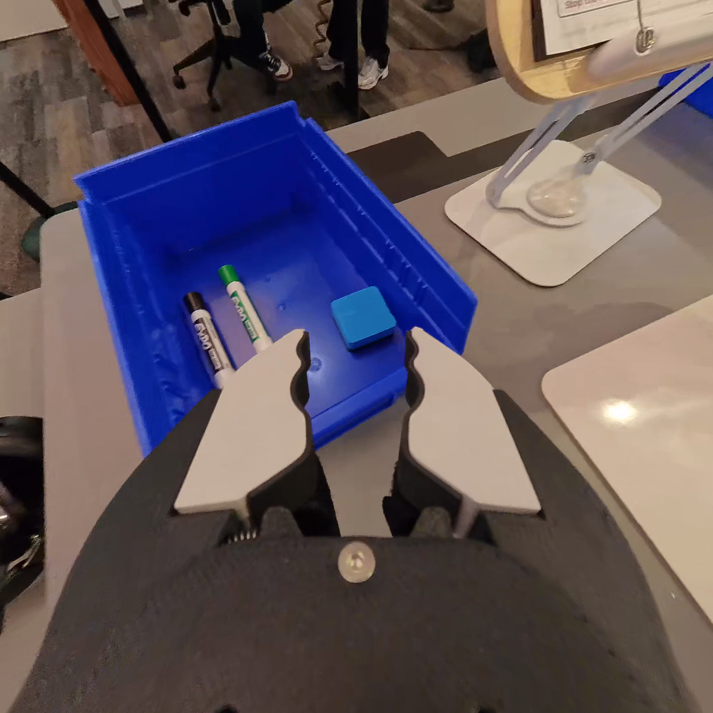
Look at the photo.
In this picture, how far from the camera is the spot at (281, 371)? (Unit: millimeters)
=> 98 mm
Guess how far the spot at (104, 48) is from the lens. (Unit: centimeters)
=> 165.6 cm
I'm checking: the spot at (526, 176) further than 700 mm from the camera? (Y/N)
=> N
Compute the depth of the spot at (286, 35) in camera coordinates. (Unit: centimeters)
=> 224.2 cm
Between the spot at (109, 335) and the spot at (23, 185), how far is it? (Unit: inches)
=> 57.4 in
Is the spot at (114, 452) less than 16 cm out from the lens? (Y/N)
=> N
